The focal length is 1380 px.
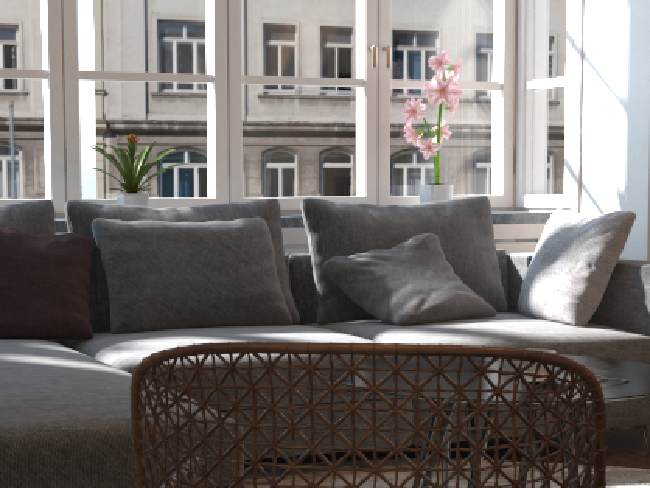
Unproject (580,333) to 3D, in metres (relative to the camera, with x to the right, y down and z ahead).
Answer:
(0.87, 0.31, 4.73)

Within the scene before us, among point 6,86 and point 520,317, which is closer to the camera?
point 520,317

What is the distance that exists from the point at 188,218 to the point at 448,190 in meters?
1.37

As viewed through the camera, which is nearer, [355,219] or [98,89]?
[355,219]

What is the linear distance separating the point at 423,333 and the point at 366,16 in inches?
71.9

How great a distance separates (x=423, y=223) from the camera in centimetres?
536

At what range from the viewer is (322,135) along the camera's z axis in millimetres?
55054

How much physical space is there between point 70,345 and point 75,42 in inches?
55.2

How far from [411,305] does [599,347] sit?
667 millimetres

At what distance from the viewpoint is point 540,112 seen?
32.1 meters

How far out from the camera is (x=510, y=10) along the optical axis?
6.24 m

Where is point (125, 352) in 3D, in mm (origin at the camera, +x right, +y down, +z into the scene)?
(-615, 333, 4200)

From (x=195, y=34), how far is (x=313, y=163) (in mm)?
7001

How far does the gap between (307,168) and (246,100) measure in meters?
3.66

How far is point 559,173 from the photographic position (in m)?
51.1

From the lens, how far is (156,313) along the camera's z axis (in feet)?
15.2

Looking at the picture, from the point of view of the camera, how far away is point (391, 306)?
4.90m

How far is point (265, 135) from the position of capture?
181ft

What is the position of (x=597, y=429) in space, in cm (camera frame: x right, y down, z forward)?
(37, 25, 188)

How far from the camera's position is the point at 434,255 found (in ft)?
17.1
